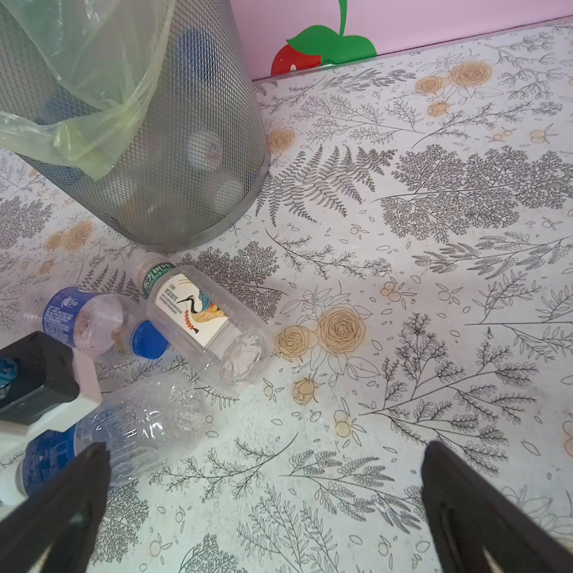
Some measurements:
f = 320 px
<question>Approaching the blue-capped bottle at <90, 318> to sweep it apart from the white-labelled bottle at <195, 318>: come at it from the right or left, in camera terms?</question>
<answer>right</answer>
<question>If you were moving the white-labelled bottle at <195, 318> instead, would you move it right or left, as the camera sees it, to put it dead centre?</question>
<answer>right</answer>
